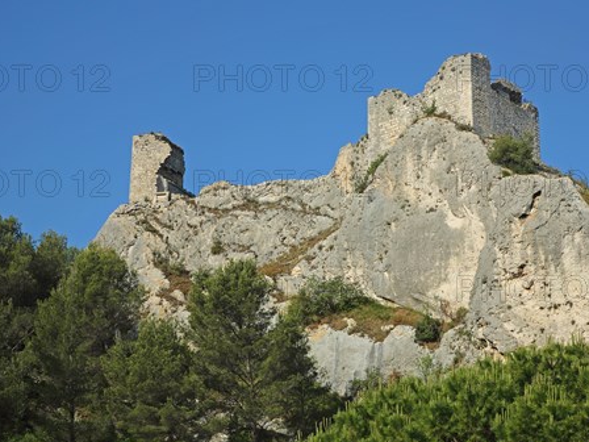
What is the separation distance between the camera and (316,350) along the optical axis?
44748 millimetres

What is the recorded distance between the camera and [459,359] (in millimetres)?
41158

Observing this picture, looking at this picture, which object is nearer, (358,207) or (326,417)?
(326,417)

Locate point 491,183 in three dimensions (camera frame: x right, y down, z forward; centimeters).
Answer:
(838, -160, 4391)

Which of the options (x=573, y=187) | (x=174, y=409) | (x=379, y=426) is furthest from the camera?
(x=573, y=187)

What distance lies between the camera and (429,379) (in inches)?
1335

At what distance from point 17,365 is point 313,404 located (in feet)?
36.8

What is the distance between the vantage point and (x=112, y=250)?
4909cm

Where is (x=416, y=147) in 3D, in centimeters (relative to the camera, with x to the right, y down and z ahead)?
(561, -336, 4755)

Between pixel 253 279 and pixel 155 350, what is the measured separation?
5005mm

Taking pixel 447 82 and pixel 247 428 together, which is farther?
pixel 447 82

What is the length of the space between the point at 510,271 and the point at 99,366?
55.0ft

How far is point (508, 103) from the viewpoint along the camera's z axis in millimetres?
49424

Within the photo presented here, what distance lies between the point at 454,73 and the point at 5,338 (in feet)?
75.6

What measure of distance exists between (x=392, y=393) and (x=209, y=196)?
1141 inches

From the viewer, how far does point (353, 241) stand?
48196 millimetres

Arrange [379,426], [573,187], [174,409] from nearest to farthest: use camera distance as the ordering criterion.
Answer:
[379,426], [174,409], [573,187]

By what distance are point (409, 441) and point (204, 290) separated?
15.5 m

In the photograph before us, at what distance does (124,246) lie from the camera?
5589 centimetres

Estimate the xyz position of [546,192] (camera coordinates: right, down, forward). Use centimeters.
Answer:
(1026, -115, 4190)

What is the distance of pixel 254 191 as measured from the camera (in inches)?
2240

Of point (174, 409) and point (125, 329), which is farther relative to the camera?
point (125, 329)

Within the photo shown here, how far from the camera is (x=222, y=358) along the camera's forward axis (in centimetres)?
3809
